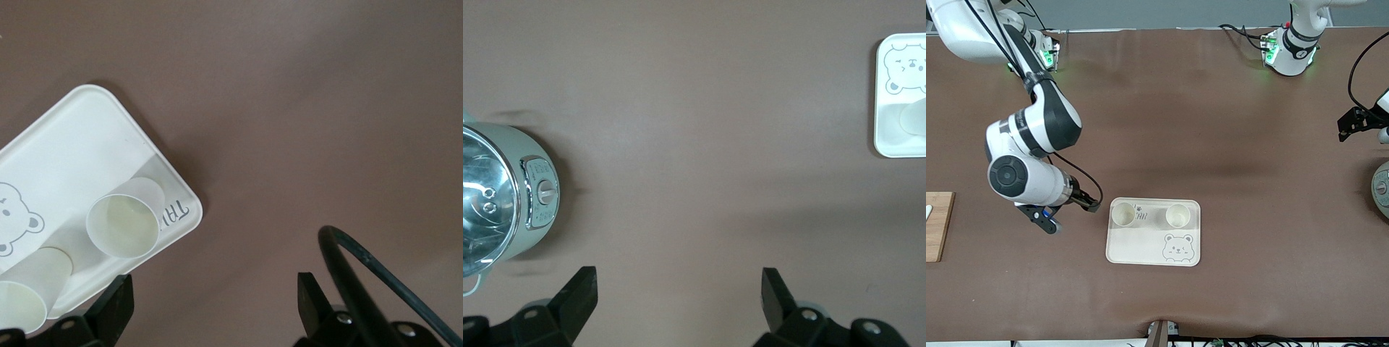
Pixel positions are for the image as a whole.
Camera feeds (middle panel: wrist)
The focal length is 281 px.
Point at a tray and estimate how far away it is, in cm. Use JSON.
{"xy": [897, 148], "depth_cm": 51.8}
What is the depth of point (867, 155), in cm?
52.5
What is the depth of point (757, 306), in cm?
55.3
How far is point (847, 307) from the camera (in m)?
0.55
